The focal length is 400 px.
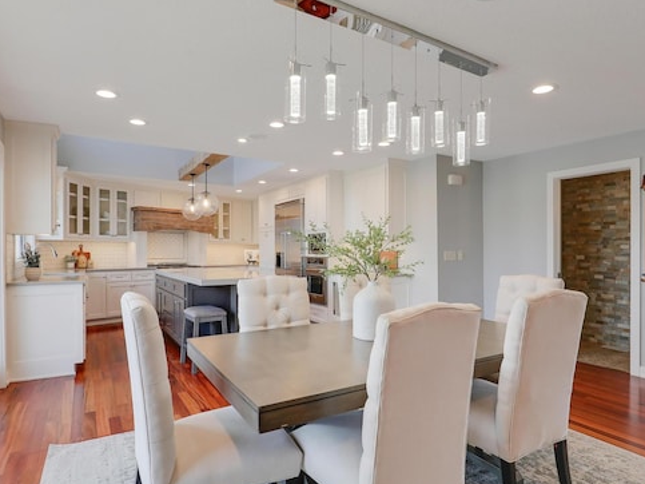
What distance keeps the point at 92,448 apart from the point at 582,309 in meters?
2.74

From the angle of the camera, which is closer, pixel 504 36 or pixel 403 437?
pixel 403 437

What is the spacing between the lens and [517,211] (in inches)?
189

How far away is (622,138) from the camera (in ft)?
12.9

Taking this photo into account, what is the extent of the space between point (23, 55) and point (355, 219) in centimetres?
405

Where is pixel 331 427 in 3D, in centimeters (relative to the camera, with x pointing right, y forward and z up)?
(4, 160, -74)

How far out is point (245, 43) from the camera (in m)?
2.23

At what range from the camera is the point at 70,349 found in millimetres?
3721

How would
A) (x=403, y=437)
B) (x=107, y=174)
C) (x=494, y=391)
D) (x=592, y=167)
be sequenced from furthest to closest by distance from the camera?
1. (x=107, y=174)
2. (x=592, y=167)
3. (x=494, y=391)
4. (x=403, y=437)

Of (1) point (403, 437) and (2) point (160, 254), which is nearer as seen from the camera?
(1) point (403, 437)

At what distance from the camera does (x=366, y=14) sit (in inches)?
76.2

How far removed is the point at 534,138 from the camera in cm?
412

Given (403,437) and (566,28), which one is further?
(566,28)

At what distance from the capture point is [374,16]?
6.42ft

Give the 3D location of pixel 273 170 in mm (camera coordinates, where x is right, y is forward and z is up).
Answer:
(-698, 5676, 999)

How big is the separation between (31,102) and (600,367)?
5721 mm

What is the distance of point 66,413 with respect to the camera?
2.87 meters

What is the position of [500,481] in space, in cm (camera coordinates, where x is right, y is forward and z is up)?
(91, 207, -124)

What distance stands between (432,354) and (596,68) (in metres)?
2.35

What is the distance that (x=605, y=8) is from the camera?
1.91 m

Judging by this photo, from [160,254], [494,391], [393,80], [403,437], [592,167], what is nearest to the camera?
[403,437]

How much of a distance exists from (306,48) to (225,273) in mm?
3080

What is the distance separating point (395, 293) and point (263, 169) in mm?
2572
